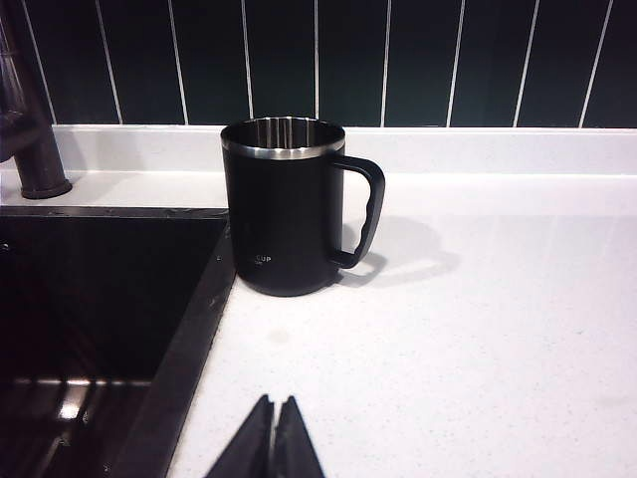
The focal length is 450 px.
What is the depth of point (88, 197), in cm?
48.4
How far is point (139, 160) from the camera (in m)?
0.55
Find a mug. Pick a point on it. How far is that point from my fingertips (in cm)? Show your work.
Where the fingertips would meet: at (281, 413), depth ≈ 9.6 cm
Mug: at (284, 163), depth ≈ 27.4 cm
Forward = object depth − fingertip depth = 27.4 − 9.6 = 17.8 cm
Right of the fingertips ≈ -1.5 cm
Down from the fingertips ≈ -8.2 cm
Straight-line distance = √(forward² + right² + down²) = √(17.8² + (-1.5)² + (-8.2)²) = 19.7 cm
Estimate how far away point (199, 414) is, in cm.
23.5
